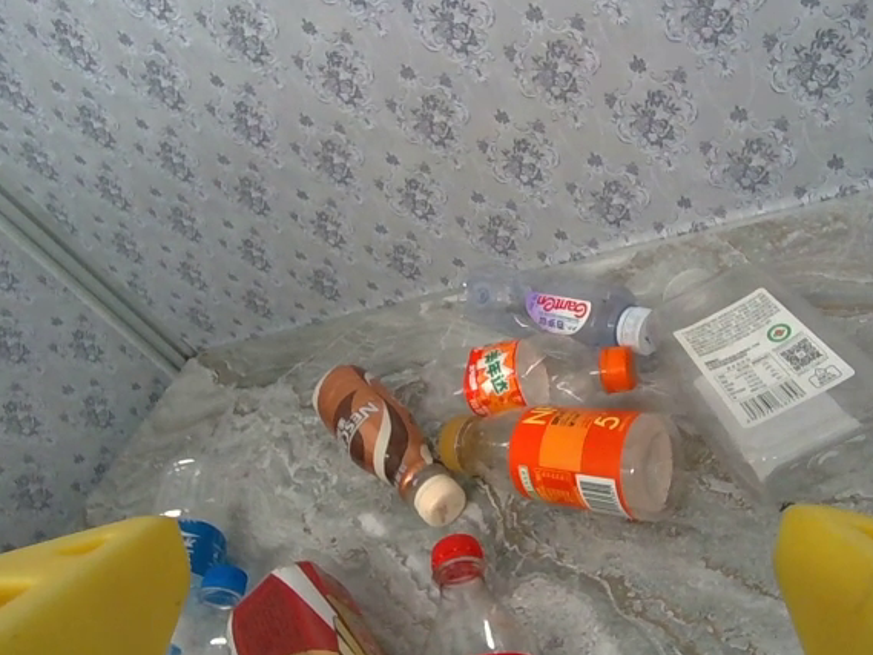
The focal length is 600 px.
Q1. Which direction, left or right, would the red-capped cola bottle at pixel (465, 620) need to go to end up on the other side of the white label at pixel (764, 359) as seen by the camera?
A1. right

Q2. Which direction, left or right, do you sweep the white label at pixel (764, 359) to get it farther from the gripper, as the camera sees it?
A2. right

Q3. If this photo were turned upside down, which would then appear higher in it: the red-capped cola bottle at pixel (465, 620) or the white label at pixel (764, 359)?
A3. the red-capped cola bottle

